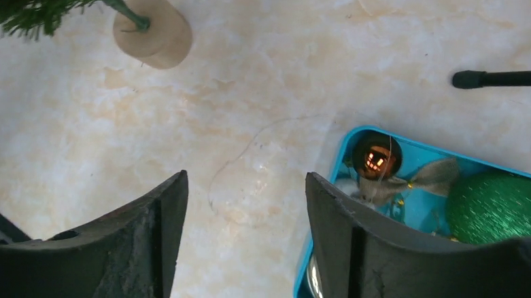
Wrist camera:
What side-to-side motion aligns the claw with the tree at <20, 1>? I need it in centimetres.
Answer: That's 16.1 centimetres left.
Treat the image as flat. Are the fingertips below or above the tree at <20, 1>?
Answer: In the image, the fingertips are below the tree at <20, 1>.
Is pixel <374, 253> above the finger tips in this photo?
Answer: No.
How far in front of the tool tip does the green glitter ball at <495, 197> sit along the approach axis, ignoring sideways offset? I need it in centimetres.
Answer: About 3.5 centimetres, forward only.
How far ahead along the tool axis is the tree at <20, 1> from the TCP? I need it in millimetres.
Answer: Roughly 126 millimetres ahead of the tips.
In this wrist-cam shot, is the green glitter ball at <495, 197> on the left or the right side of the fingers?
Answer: Right.
